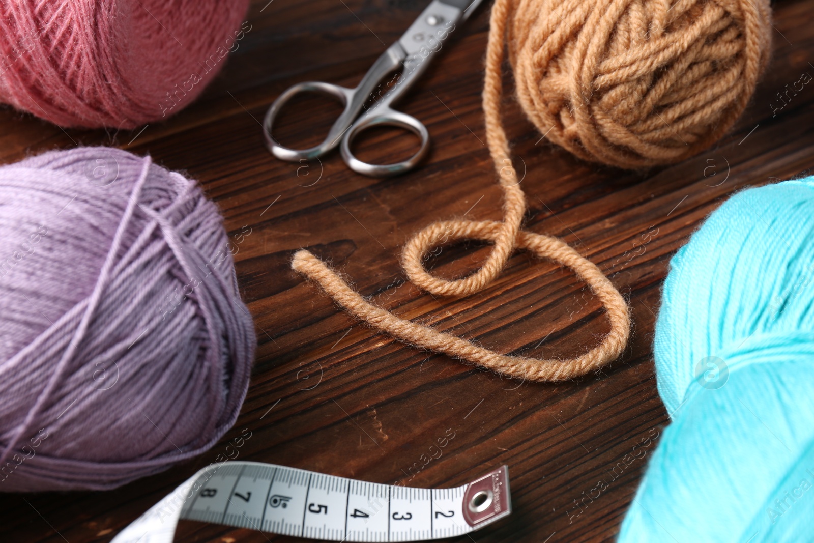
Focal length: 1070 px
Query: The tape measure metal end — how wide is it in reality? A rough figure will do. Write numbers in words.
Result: Sixteen millimetres
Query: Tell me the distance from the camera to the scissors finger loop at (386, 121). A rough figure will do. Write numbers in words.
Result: Three hundred twenty-seven millimetres
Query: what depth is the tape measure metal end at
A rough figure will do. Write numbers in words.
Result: Two hundred forty-eight millimetres
